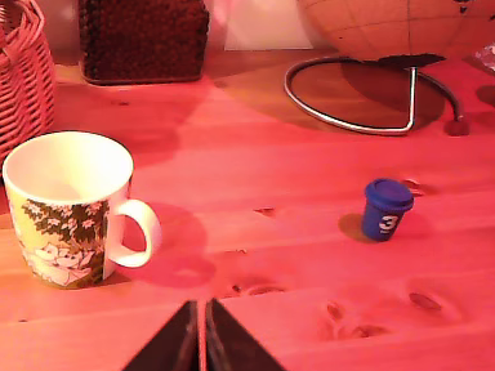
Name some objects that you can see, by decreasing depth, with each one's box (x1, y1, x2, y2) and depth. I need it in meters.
small blue cup: [362, 179, 414, 241]; 0.436 m
white patterned mug: [3, 131, 161, 289]; 0.428 m

